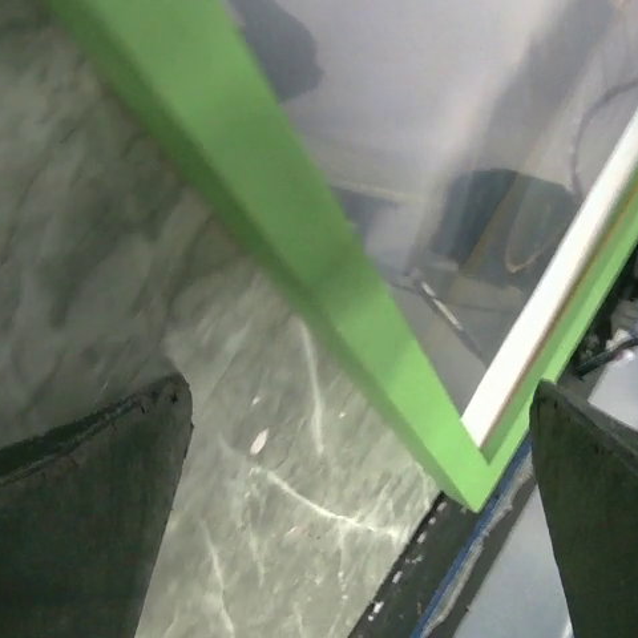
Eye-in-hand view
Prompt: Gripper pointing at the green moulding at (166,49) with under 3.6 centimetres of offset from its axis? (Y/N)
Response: N

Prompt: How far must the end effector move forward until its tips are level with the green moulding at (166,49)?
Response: 0.9 inches

